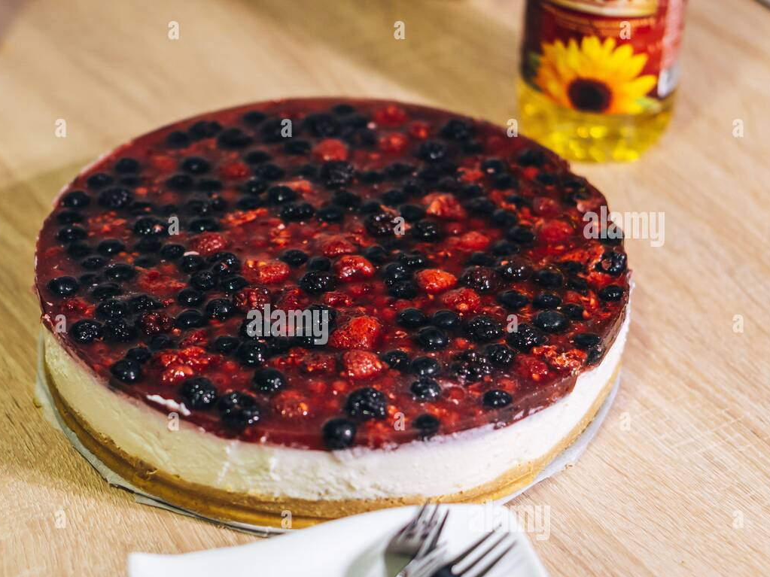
**Question:** I need the width of the cheesecake near <330, 308>.
(A) 4.5 in (B) 2.1 in (C) 9.9 in (D) 0.9 in
**Answer:** C

**Question:** What's the span of the red jelly glaze near <349, 269> along its longest direction?
(A) 10.4 in (B) 5.9 in
**Answer:** A

**Question:** Now find how far the cheesecake near <330, 308> is from the red jelly glaze near <349, 269>.
(A) 1.1 in (B) 4.6 in (C) 2.3 in (D) 0.6 in
**Answer:** A

